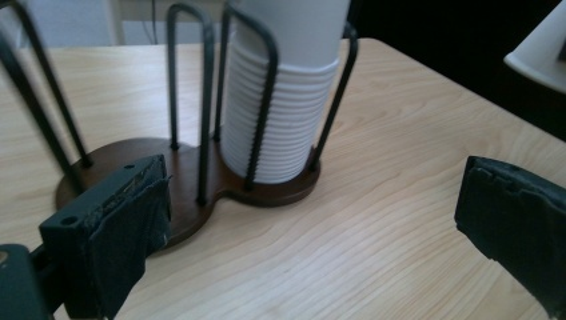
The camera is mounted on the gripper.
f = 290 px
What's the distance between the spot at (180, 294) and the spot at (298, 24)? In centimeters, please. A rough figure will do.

17

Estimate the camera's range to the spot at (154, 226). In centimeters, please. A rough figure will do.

8

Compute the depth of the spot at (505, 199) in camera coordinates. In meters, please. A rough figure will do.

0.07

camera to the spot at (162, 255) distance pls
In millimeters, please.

185

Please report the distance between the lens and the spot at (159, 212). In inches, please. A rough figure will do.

3

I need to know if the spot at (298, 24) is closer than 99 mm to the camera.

No

